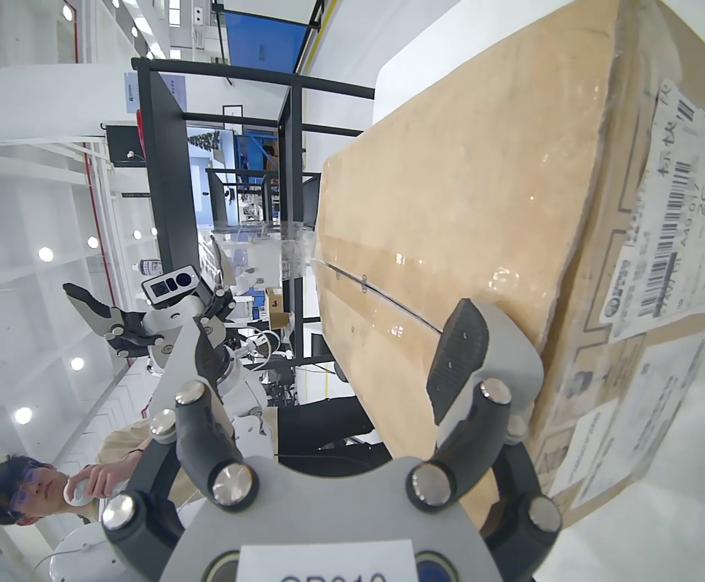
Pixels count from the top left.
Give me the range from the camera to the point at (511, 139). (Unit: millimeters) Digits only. 87
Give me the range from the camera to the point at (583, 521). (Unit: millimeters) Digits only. 214
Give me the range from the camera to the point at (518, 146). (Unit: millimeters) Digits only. 85
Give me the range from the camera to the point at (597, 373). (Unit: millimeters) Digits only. 96
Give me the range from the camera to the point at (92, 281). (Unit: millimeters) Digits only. 4479
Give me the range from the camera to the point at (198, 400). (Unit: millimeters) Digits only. 74
